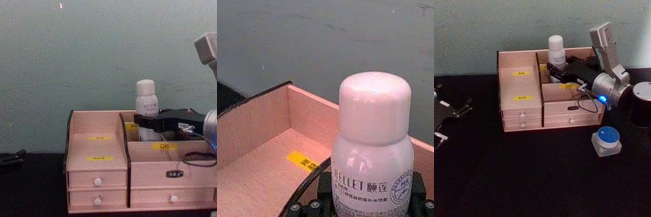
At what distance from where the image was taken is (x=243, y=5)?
1.503 feet

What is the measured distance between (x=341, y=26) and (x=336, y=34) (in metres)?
0.015

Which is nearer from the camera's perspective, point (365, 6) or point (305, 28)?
point (365, 6)

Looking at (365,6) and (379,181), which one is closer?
(379,181)

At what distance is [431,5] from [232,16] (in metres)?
0.353

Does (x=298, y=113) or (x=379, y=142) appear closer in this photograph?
(x=379, y=142)

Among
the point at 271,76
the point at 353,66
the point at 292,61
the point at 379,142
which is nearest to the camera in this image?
the point at 379,142

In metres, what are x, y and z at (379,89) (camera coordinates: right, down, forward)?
(0.022, -0.008, 0.115)

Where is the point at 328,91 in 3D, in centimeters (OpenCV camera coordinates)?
(0.4, -2.4, 40.2)

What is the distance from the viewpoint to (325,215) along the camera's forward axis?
14.0 centimetres

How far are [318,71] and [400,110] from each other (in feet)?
0.952

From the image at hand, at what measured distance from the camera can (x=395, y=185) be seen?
0.414 ft

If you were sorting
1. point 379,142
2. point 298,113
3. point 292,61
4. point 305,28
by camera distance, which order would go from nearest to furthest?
point 379,142
point 298,113
point 305,28
point 292,61

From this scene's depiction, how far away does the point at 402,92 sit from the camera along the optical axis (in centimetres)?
11.6

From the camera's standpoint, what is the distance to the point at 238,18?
0.486 m

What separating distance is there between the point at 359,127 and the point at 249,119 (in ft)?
0.618

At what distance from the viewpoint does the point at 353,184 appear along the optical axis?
0.420 feet

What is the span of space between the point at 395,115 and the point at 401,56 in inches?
7.72

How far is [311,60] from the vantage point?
15.72 inches

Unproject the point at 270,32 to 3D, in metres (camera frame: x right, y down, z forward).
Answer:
(-0.081, -0.115, 0.439)

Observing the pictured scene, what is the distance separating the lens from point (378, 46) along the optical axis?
1.025ft

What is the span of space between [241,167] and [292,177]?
50 millimetres

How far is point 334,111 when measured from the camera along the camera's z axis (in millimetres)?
272
